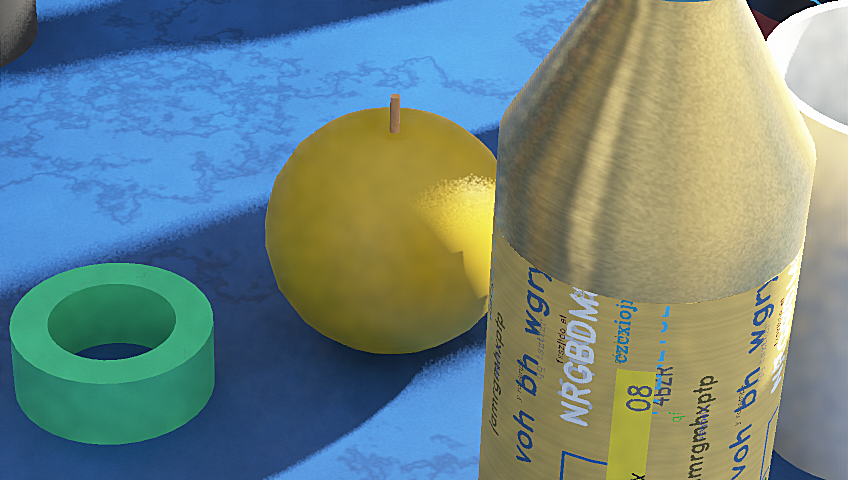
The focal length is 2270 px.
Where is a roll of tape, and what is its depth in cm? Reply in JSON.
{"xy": [120, 386], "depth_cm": 54.9}
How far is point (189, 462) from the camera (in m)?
0.554
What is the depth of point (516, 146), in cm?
44.5
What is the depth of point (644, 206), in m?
0.428
